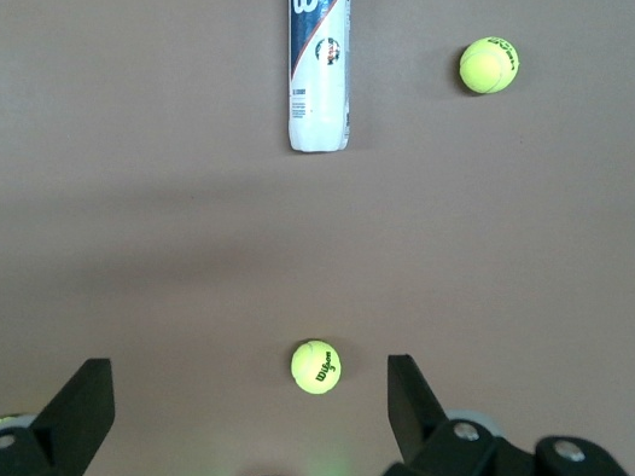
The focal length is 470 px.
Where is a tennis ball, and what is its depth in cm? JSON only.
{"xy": [489, 63], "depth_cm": 55.4}
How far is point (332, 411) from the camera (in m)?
0.695
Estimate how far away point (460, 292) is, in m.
0.661
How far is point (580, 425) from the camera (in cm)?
69.9
